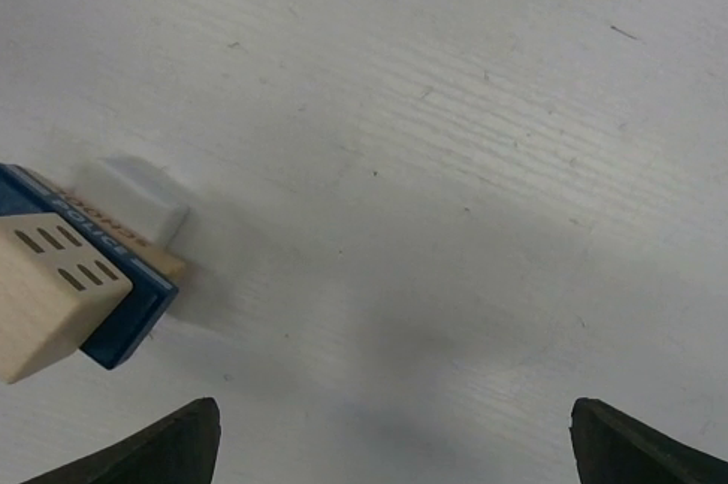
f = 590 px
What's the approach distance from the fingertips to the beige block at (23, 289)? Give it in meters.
Something like 0.011 meters.

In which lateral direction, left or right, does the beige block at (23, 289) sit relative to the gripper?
Confirmed: left.

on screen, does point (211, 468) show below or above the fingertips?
In the picture, point (211, 468) is below the fingertips.

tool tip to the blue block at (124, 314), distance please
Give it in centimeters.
roughly 8.3 centimeters

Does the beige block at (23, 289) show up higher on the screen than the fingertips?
Yes.

